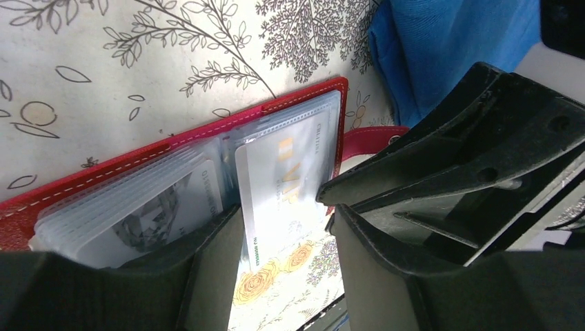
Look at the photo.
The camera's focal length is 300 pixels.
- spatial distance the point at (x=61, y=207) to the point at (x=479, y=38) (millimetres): 238
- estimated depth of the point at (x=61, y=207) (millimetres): 93
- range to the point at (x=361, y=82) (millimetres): 180
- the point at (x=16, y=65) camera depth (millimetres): 74
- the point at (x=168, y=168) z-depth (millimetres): 108
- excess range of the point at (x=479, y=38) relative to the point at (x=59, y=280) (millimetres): 156
